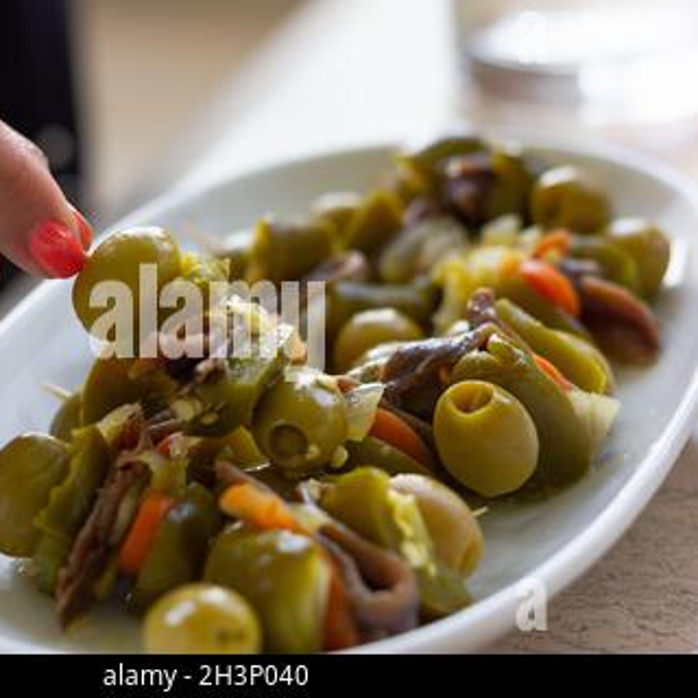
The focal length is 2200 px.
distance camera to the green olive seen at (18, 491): 15.6 inches
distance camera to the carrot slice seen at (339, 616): 14.2 inches
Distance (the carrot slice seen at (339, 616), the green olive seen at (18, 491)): 2.7 inches
